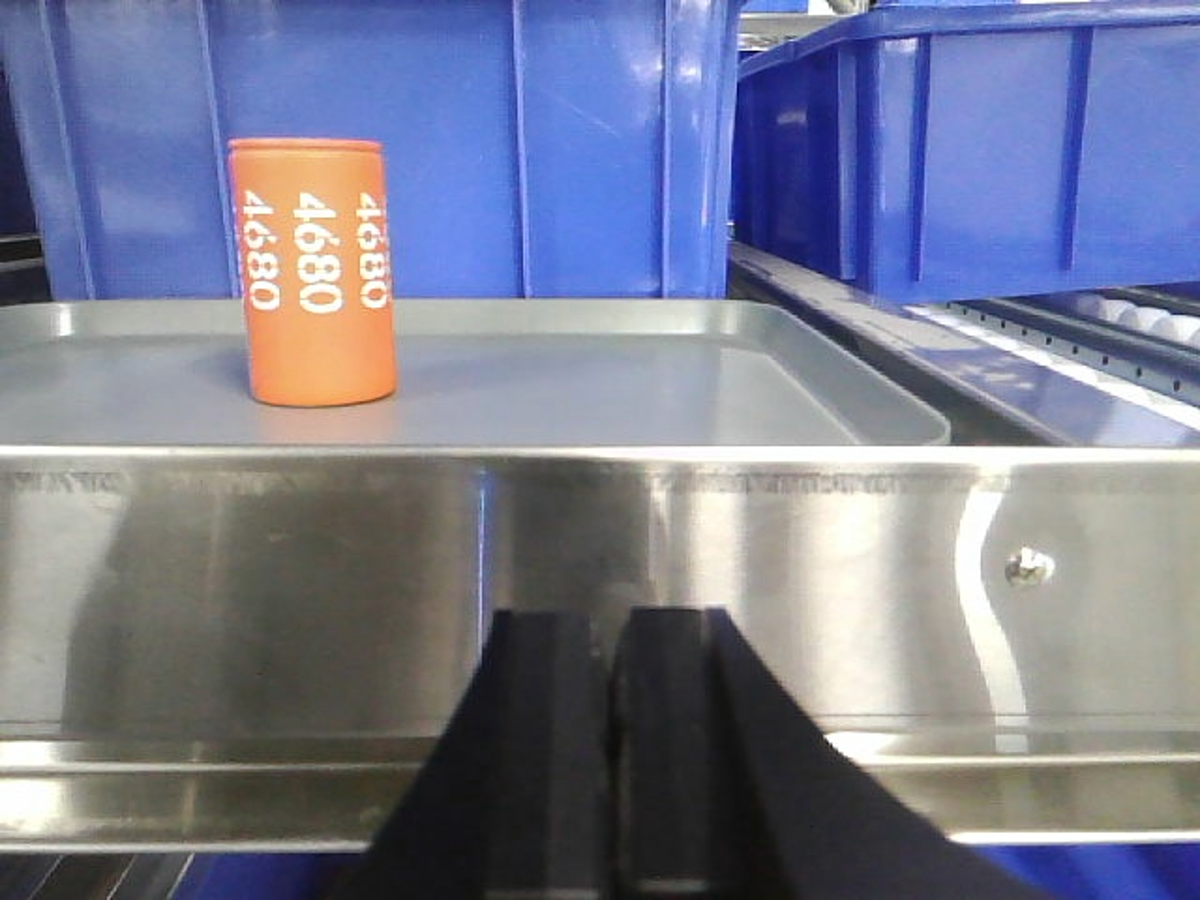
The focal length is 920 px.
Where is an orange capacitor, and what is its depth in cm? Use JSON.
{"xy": [310, 201], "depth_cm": 27.6}
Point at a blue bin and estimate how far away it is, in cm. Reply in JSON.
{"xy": [972, 150], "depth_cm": 56.9}
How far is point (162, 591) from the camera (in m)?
0.205
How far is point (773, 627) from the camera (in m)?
0.212
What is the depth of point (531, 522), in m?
0.207
